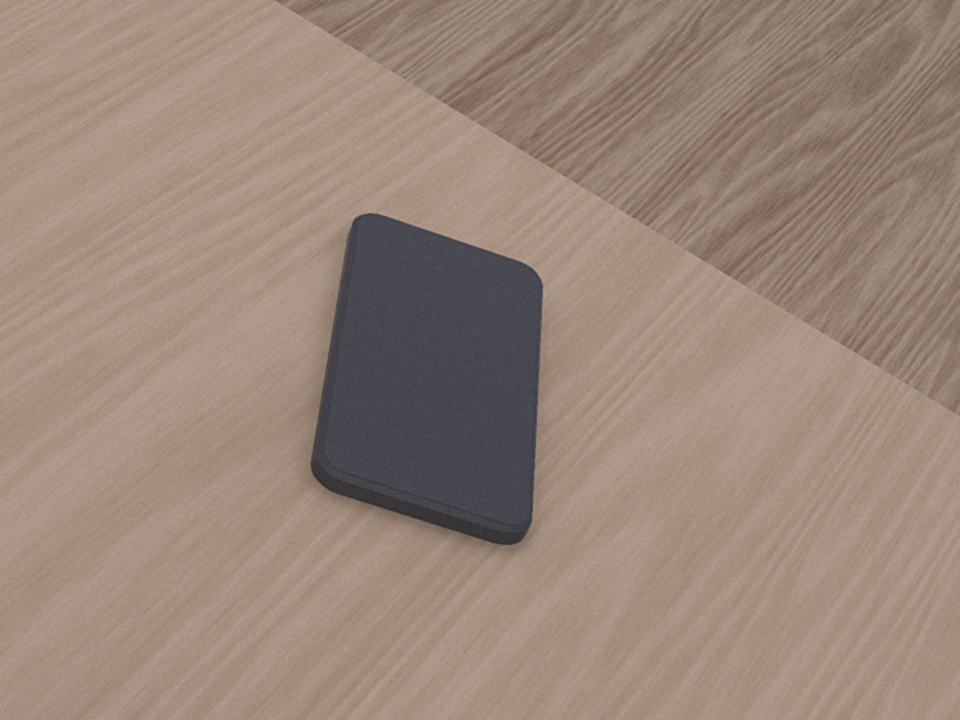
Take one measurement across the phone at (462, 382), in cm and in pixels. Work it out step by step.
Real span ≈ 7.0 cm
Edge pixels: (327, 360), (537, 395)
Span in pixels = √((537 − 327)² + (395 − 360)²) = 213 px
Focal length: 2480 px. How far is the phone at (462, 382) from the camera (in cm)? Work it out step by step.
Distance = focal length × real span / span in pixels = 2480 × 7.0 / 213 = 81.5 cm
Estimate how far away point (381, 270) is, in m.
0.814
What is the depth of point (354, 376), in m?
0.765
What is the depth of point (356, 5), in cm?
277.2
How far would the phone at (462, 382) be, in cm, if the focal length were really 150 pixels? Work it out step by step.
Distance = focal length × real span / span in pixels = 150 × 7.0 / 213 = 4.9 cm
